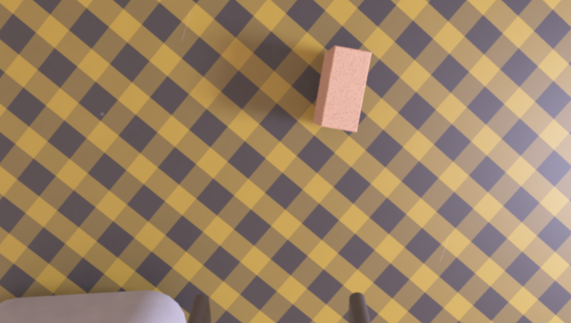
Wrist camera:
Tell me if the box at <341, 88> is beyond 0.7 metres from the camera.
No
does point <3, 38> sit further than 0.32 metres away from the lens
Yes
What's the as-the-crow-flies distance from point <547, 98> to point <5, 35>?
0.501 metres
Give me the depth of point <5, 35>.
0.437 metres
